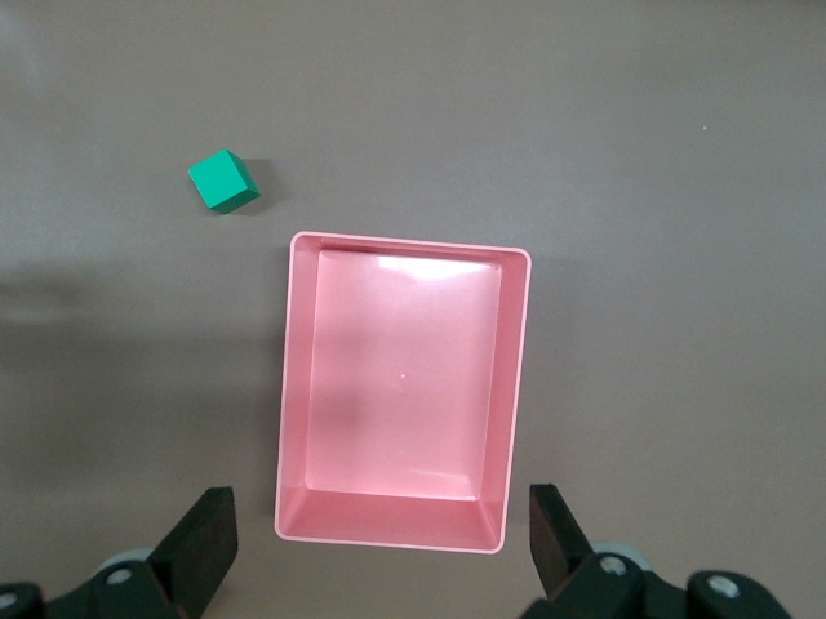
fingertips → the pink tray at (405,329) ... 0.448 metres
